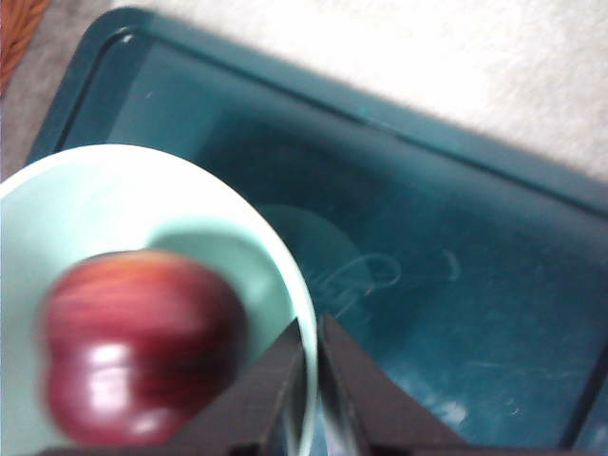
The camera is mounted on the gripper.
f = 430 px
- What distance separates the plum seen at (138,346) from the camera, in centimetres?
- ~11.0 cm
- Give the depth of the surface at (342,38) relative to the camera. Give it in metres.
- ~0.182 m
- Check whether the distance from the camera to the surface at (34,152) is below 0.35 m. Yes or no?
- Yes
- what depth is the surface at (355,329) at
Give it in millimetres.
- ~168 mm
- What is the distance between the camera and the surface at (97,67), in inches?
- ~8.1 in
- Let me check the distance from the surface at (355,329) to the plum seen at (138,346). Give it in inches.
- ~3.4 in
